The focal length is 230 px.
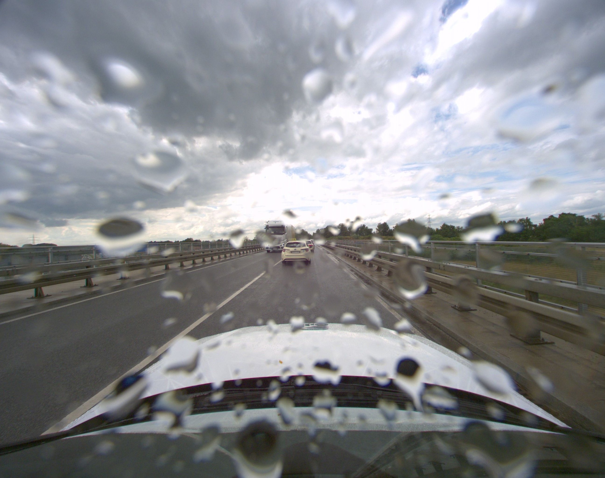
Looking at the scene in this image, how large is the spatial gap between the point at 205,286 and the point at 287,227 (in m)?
23.5

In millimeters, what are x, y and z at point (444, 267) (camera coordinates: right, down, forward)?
(2964, 629, 4866)

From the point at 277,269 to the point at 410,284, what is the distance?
6.40 meters

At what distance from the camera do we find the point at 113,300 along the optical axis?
5.91 m

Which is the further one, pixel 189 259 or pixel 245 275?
pixel 189 259

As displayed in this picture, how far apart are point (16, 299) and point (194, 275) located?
4.86m

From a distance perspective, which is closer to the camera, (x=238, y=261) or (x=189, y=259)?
(x=189, y=259)

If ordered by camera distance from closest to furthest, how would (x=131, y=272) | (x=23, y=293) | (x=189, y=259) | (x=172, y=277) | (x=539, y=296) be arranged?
(x=23, y=293)
(x=172, y=277)
(x=131, y=272)
(x=189, y=259)
(x=539, y=296)

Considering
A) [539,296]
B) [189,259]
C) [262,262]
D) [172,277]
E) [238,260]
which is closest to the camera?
[172,277]

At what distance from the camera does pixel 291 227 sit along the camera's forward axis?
36.1 meters

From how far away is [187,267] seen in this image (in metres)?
12.2

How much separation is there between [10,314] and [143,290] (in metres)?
2.53

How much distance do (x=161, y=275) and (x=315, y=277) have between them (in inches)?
261

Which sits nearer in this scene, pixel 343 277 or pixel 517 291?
pixel 343 277

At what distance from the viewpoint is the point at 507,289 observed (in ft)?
105

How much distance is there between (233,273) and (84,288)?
191 inches

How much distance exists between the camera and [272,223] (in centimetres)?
2880

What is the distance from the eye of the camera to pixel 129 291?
683 cm

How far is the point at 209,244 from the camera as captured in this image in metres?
23.6

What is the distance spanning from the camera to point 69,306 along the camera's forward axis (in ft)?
17.4

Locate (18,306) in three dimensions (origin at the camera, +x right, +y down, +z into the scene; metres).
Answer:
(-6.58, 1.55, 5.17)

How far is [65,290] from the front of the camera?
676cm

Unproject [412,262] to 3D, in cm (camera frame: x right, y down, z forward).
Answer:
(299, 69, 643)
